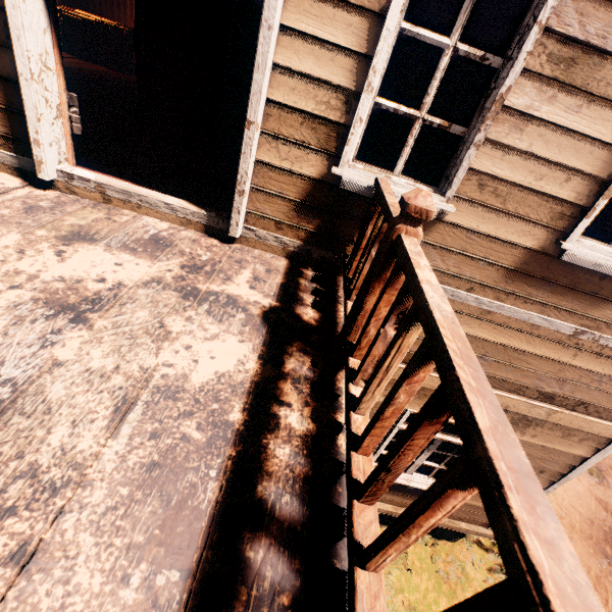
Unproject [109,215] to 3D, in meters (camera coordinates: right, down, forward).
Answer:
(-1.67, -0.77, 2.79)

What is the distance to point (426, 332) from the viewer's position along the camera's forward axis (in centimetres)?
100

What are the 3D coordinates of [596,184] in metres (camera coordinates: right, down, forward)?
(2.24, -0.94, 2.53)

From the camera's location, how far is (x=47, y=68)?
247 centimetres

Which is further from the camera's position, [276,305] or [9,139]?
[9,139]

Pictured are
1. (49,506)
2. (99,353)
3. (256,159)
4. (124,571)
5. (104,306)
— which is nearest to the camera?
(124,571)

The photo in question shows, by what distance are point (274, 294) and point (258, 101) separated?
1371 mm

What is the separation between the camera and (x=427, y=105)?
7.83 feet

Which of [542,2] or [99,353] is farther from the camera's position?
[542,2]

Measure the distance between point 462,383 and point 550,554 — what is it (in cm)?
34

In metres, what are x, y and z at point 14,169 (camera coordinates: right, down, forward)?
(-2.54, -1.19, 2.85)

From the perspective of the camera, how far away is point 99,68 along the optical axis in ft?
26.8

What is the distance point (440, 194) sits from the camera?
266 centimetres

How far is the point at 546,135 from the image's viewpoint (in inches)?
93.8

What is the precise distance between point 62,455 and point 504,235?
3.27m

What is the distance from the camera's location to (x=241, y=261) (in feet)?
9.19

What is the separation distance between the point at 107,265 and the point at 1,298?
23.9 inches

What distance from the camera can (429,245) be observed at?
9.57 ft

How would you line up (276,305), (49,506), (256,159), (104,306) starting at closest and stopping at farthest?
(49,506)
(104,306)
(276,305)
(256,159)

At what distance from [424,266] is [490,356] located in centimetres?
276

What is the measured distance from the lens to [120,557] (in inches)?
41.6

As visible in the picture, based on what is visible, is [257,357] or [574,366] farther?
[574,366]

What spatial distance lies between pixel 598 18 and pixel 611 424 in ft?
13.7
